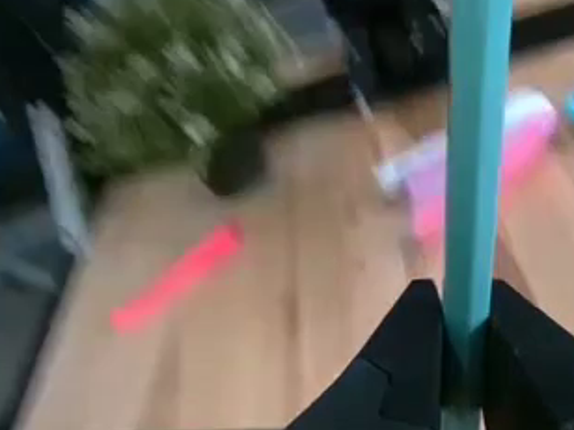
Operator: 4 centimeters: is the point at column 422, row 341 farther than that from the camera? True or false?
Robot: true
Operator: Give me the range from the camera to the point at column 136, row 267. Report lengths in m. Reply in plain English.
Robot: The point at column 136, row 267 lies at roughly 0.597 meters from the camera.
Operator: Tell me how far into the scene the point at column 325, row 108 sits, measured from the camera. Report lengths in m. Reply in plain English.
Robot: The point at column 325, row 108 lies at roughly 0.665 meters from the camera.
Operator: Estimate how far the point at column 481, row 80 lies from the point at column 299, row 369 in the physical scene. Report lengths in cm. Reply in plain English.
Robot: The straight-line distance between the point at column 299, row 369 and the point at column 481, row 80 is 38.9 centimeters.
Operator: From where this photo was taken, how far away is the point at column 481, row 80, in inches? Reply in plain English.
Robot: The depth of the point at column 481, row 80 is 2.8 inches.
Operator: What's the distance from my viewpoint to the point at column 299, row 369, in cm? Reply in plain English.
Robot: The distance from the camera to the point at column 299, row 369 is 43.9 centimeters.
